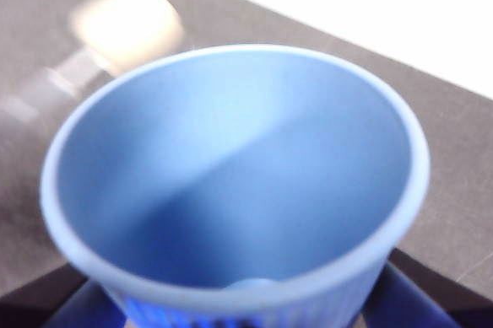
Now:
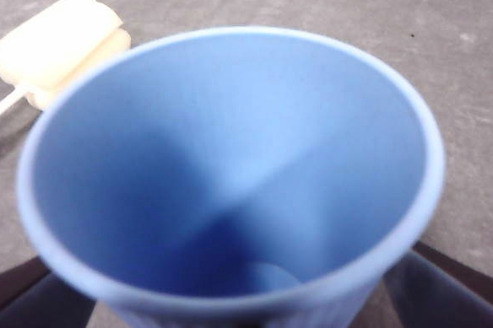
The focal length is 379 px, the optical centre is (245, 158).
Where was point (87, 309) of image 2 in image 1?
on the gripper
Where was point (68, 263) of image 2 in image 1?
on the gripper
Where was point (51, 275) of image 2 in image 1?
on the gripper
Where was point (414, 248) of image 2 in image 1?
on the gripper
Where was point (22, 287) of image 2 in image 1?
on the gripper
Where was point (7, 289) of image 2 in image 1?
on the gripper
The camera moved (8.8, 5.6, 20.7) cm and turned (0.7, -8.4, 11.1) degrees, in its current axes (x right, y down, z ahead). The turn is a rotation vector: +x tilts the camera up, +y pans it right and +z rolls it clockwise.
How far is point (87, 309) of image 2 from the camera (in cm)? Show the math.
Match in image 1: it moves with the camera, so can't triangulate
Depth: about 11.2 cm
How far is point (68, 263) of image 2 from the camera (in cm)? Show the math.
Match in image 1: it moves with the camera, so can't triangulate
Depth: about 6.1 cm
